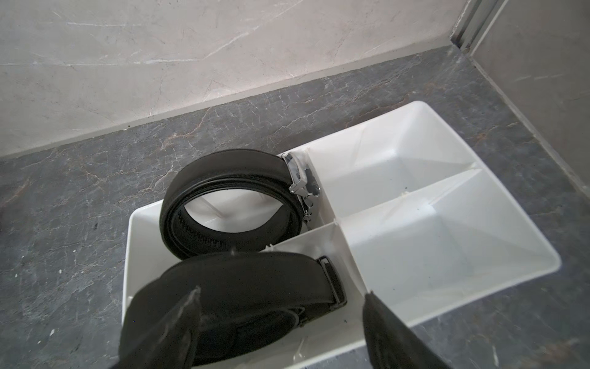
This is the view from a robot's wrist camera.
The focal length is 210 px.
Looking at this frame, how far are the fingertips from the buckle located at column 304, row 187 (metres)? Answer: 0.101 m
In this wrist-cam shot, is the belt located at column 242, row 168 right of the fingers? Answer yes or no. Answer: no
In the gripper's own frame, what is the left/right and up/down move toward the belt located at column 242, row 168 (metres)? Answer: 0.036 m left; 0.024 m up
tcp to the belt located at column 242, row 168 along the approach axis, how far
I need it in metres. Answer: 0.092 m
